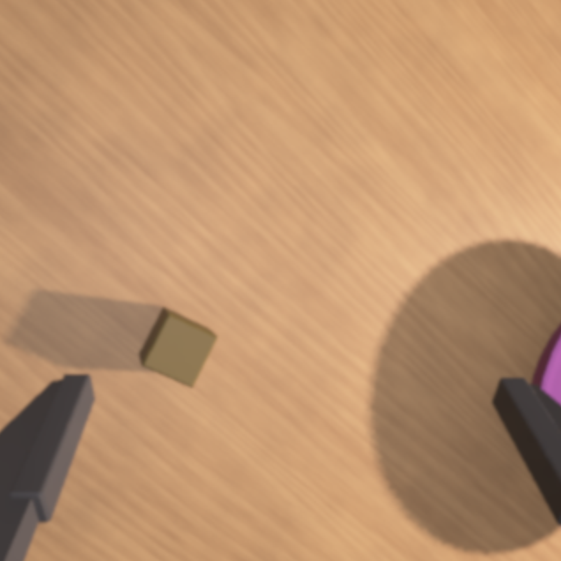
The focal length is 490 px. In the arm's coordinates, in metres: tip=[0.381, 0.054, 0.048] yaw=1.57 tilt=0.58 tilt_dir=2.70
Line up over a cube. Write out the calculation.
Cube: at (177, 346)
Where the gripper would land: (192, 305)
Offset right in the image ≈ -0.010 m
Offset up in the image ≈ -0.014 m
Image right, in the arm's axes = (cos(yaw), sin(yaw)) = (cos(1.57), sin(1.57)) = (0.001, 1.000)
Image up, in the arm's axes = (-sin(yaw), cos(yaw)) = (-1.000, 0.001)
Move = offset right × image right + offset up × image up = -0.010 × (0.001, 1.000) + (-0.014) × (-1.000, 0.001) = (0.014, -0.010) m
Target = tip + move = (0.381, 0.054) + (0.014, -0.010) = (0.395, 0.044) m
Distance to move = √(0.014² + (-0.010)²) = 0.017 m
Lined up before moving (within 0.02 m)? 0.017 < 0.02, so yes
